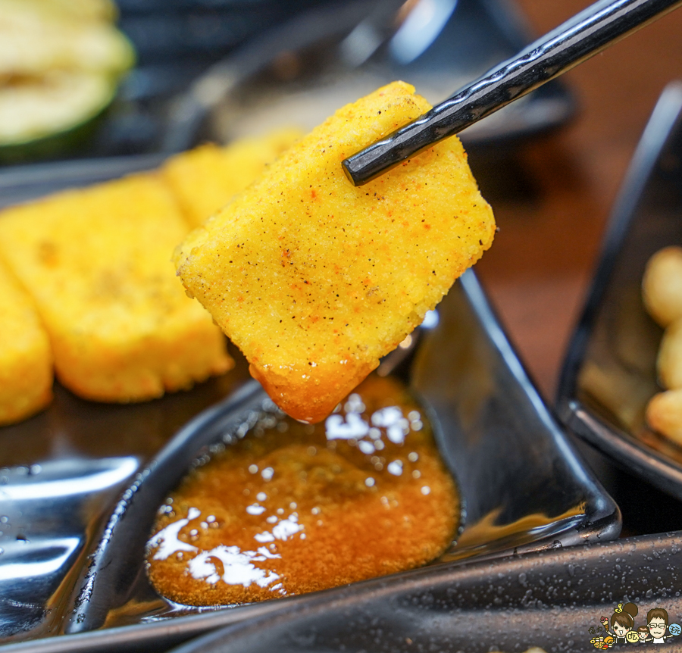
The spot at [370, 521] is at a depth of 187 millimeters.
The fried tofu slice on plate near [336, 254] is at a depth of 157 millimeters.
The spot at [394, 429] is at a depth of 205 millimeters.
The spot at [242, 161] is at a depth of 233 millimeters.
